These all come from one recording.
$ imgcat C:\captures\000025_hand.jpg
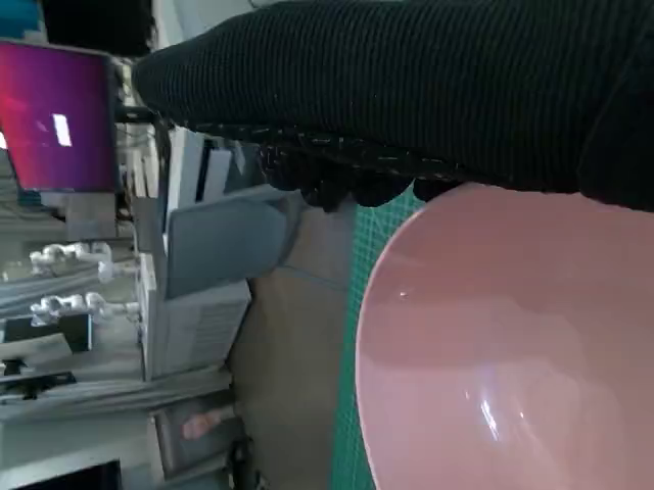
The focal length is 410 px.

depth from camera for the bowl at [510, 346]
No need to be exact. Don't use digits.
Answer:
fifteen centimetres
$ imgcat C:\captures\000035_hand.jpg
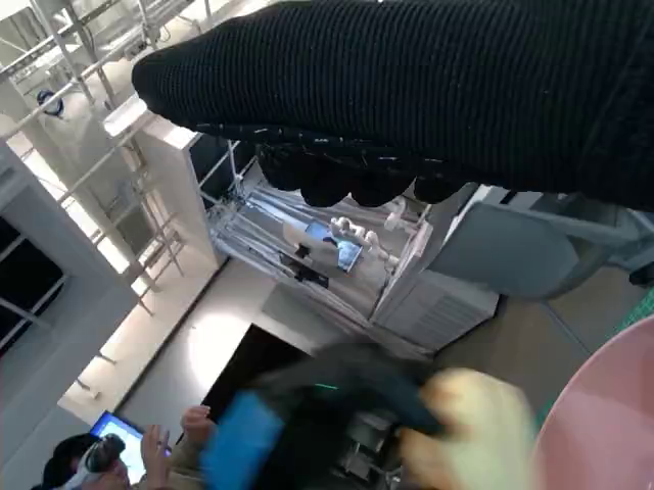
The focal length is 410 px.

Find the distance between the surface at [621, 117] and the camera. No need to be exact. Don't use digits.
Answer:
seven centimetres
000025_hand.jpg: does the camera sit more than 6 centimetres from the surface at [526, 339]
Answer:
yes
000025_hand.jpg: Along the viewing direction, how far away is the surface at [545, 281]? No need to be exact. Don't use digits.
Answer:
thirteen centimetres
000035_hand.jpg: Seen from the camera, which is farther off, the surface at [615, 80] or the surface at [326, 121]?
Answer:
the surface at [326, 121]
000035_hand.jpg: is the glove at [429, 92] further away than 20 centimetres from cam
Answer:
no
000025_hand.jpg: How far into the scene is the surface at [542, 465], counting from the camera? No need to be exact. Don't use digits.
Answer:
fourteen centimetres
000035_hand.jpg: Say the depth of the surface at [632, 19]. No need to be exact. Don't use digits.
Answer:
seven centimetres
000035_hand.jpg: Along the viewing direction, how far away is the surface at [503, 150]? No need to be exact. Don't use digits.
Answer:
nine centimetres
